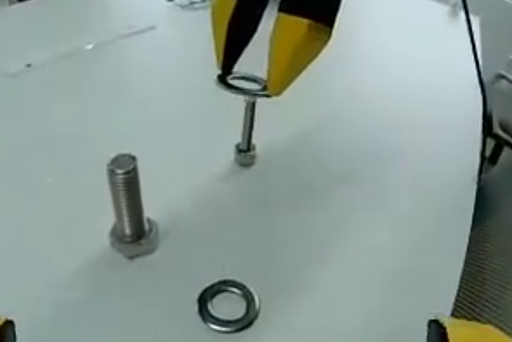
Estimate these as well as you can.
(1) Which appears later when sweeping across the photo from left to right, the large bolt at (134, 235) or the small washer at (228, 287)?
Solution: the small washer
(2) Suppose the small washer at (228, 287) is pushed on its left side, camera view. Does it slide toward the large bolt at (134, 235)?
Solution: no
